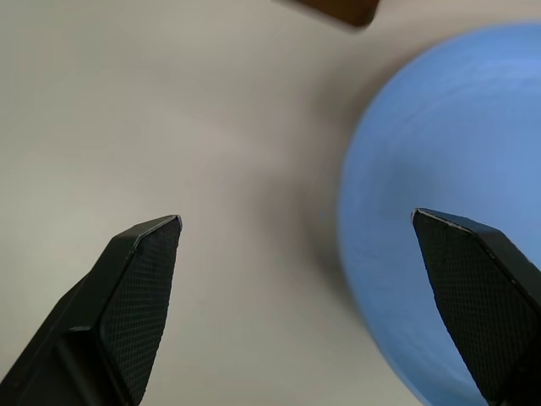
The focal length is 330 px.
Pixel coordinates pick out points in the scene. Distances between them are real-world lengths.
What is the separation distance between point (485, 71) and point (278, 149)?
12.1cm

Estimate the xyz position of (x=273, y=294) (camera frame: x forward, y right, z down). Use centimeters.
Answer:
(16.9, 0.4, 4.7)

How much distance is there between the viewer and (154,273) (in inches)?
3.12

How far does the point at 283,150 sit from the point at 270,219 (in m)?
0.040

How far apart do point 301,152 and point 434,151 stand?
7.0 centimetres

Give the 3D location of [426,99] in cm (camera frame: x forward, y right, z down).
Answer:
(17.5, 8.5, -5.5)

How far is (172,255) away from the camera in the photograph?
9.4 cm

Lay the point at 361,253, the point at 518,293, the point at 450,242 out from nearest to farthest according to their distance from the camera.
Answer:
the point at 518,293, the point at 450,242, the point at 361,253

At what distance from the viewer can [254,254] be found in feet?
0.578

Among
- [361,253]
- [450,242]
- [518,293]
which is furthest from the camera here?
[361,253]

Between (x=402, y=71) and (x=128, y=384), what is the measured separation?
0.177m

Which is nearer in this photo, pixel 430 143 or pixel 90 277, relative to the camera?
pixel 90 277

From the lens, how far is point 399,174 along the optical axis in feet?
0.568

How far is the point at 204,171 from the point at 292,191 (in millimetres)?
51

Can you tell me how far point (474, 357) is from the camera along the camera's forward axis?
0.072 m

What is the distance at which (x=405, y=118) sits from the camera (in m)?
0.175

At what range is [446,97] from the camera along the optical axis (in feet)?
0.583

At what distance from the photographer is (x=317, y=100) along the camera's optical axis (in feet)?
0.640

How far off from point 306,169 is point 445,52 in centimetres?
9.4

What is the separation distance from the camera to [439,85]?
0.176 metres

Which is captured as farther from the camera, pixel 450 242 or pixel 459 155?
pixel 459 155

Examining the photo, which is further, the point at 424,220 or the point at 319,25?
the point at 319,25

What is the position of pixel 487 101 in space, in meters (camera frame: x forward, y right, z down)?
(0.183, 0.123, -0.056)
